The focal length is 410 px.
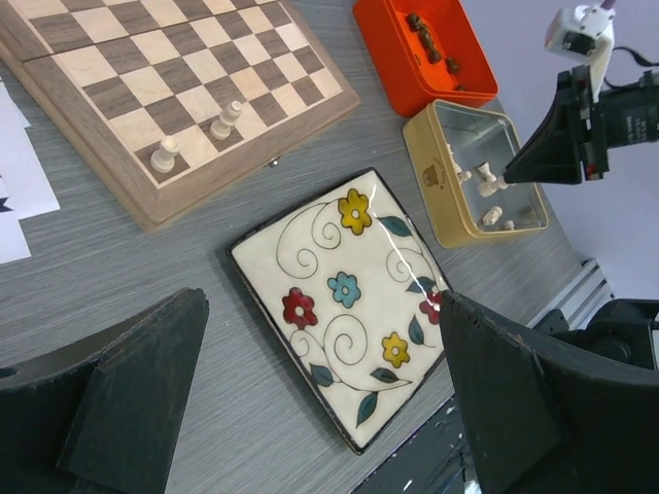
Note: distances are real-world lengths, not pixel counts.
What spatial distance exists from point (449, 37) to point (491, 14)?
15.2 centimetres

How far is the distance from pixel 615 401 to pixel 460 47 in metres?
0.693

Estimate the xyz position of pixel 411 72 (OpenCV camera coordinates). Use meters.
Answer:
(0.102, -0.222, 0.506)

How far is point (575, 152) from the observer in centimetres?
39.0

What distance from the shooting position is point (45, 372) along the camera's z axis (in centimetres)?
7.3

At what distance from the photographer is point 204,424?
29.5 centimetres

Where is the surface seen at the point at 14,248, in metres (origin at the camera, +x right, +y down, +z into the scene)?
(-0.208, 0.000, 0.263)

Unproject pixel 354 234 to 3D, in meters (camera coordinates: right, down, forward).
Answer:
(0.025, -0.016, 0.419)

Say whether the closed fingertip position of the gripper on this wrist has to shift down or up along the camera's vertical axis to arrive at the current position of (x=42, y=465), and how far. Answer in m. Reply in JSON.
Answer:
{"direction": "down", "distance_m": 0.017}

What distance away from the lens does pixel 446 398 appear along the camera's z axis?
0.434 metres

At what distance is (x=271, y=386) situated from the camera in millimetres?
332

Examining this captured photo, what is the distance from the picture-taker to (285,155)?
41.5cm

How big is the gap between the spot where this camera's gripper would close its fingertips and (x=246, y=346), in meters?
0.202

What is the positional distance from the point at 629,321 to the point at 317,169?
0.373 m

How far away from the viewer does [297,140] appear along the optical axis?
398 mm

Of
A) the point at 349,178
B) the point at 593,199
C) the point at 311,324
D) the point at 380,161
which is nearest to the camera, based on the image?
the point at 311,324

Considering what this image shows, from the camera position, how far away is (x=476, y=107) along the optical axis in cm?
60.9

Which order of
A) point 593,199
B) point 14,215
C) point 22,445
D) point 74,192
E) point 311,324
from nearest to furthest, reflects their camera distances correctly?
1. point 22,445
2. point 14,215
3. point 74,192
4. point 311,324
5. point 593,199

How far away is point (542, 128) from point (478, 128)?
8.52 inches

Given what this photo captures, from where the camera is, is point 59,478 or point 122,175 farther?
point 122,175

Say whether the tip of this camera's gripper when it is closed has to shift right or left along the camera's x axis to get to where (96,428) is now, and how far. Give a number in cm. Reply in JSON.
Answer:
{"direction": "left", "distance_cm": 4.3}

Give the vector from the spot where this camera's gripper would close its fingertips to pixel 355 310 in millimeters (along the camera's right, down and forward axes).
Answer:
(28, 41, 241)

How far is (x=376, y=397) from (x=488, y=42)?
2.262ft

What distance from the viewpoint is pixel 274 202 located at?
39.0cm

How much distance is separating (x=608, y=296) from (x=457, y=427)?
488mm

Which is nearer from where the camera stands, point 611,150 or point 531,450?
point 531,450

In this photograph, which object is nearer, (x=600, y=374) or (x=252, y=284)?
(x=600, y=374)
